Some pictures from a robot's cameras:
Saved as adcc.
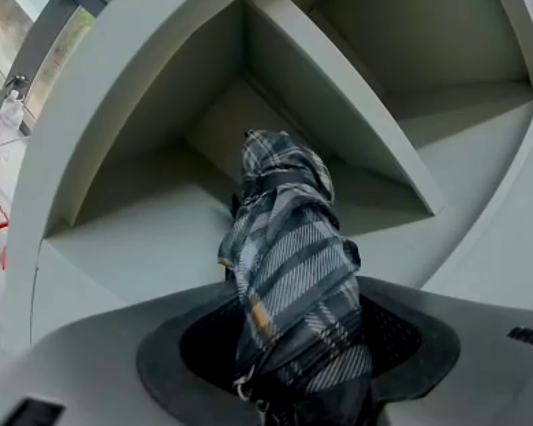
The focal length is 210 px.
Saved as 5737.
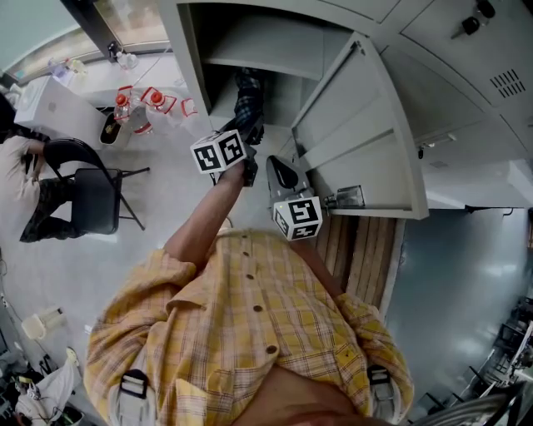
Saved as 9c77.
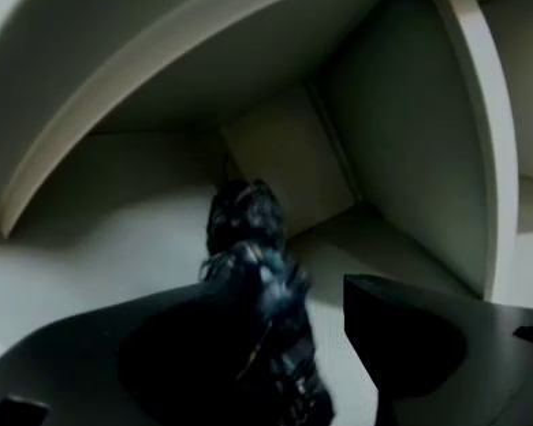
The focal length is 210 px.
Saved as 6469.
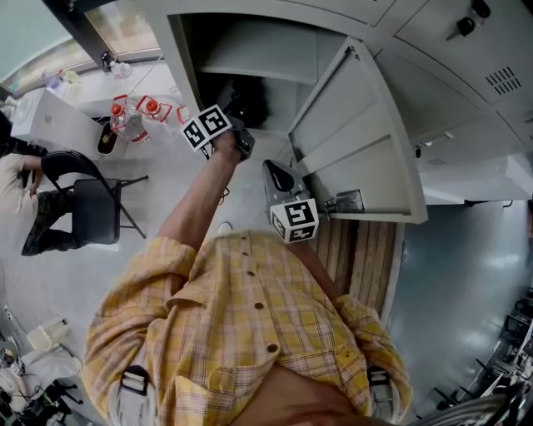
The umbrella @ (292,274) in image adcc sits 7.5 cm from the camera.
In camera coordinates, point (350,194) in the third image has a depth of 43.9 cm.
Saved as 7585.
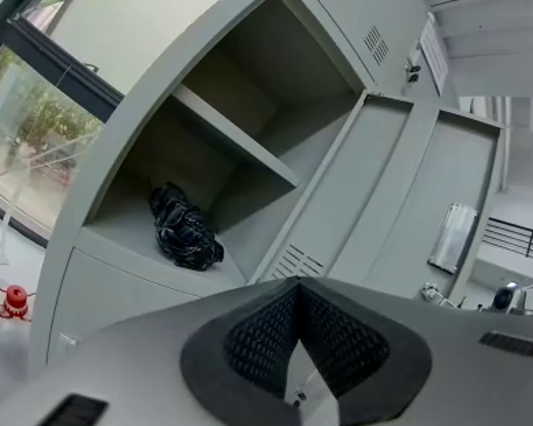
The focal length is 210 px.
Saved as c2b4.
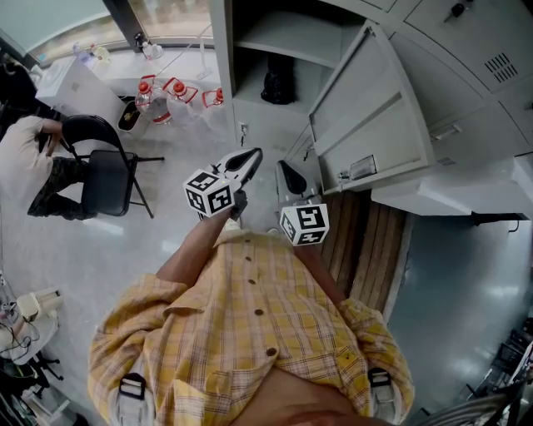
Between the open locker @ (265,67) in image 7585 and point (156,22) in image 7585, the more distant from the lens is point (156,22) in image 7585.
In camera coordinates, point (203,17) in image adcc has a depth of 7.6 cm.
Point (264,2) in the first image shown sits 9.1 cm from the camera.
